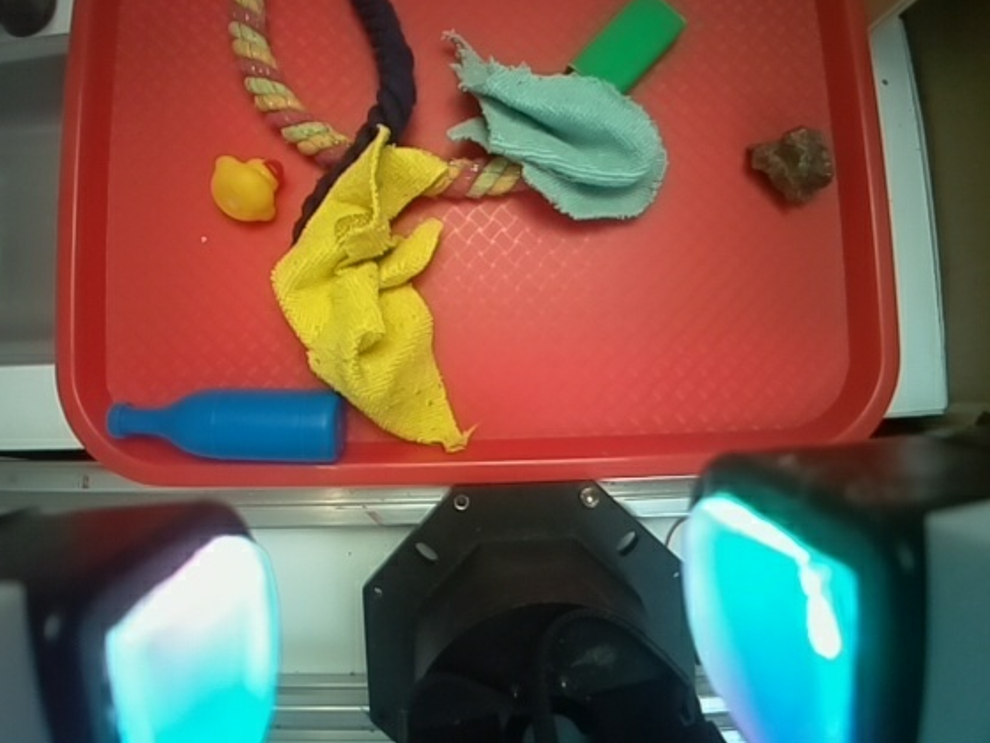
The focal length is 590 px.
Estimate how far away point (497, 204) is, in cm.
28.5
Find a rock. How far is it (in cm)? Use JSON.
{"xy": [796, 163], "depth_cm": 27.8}
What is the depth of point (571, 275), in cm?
28.5
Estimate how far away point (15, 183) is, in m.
0.289
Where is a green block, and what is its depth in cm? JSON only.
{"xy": [630, 38], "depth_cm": 28.0}
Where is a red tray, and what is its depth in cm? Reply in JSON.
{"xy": [688, 381], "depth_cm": 28.5}
